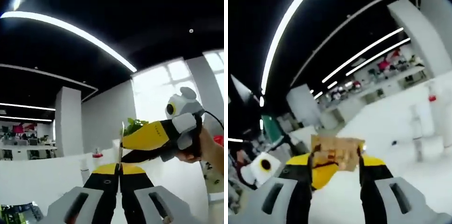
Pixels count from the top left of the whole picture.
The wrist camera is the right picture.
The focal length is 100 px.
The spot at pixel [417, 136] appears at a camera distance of 17.3 centimeters.
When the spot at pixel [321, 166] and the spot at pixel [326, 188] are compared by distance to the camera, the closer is the spot at pixel [321, 166].
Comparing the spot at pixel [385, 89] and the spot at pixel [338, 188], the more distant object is the spot at pixel [385, 89].
